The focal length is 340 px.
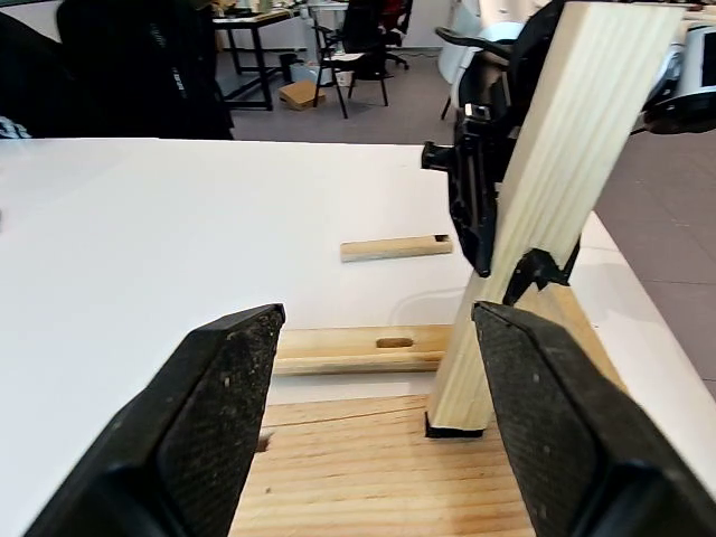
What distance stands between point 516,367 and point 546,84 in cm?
12.7

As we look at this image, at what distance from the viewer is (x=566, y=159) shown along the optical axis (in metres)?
0.14

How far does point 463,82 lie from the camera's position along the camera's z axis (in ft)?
0.75

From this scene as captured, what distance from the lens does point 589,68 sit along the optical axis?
0.13 m

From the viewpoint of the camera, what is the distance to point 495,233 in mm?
169

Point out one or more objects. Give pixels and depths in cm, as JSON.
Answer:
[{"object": "held leg", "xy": [559, 189], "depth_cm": 15.0}]

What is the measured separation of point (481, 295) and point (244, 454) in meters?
0.14

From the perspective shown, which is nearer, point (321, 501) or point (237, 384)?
point (237, 384)

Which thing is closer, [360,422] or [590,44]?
[590,44]

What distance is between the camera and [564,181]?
5.85 inches

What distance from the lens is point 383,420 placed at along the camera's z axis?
229mm

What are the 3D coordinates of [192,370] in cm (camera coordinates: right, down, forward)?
(-3.2, 1.5, 6.2)

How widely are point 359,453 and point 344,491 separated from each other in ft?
0.08

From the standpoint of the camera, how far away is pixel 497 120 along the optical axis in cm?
18.6

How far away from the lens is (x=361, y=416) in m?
0.23

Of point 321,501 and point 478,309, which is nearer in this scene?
point 478,309

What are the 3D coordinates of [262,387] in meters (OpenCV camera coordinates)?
(-0.027, 0.025, 0.086)

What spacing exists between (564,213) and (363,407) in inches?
6.75
